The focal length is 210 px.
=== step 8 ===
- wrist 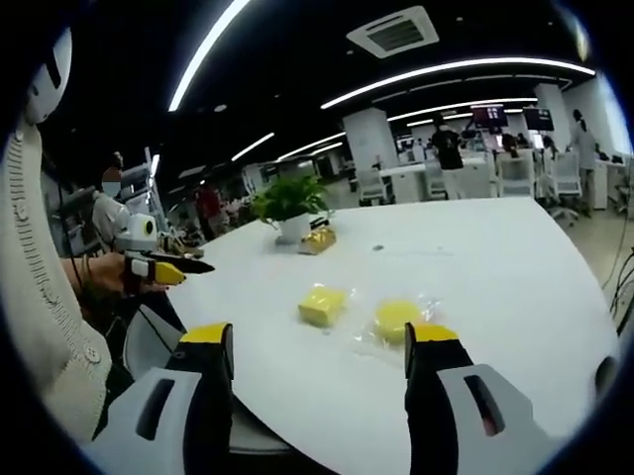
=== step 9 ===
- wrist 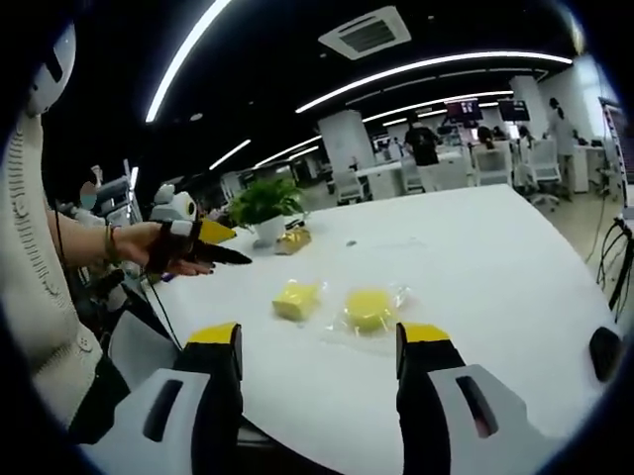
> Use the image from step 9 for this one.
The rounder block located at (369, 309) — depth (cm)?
32.8
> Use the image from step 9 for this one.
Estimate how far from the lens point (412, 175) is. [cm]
290.6
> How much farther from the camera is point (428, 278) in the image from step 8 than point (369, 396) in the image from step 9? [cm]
23.9
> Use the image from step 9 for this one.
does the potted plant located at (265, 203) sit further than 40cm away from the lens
yes
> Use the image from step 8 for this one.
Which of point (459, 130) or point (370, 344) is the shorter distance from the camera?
point (370, 344)
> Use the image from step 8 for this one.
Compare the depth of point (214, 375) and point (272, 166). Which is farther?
point (272, 166)
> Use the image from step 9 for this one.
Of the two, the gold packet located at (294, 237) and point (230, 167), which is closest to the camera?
gold packet located at (294, 237)
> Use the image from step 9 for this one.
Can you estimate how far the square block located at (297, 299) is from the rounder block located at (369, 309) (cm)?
15.6
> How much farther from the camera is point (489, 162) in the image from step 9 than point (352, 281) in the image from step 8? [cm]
116.4
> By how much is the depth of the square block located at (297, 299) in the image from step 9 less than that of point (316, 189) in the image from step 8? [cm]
55.3
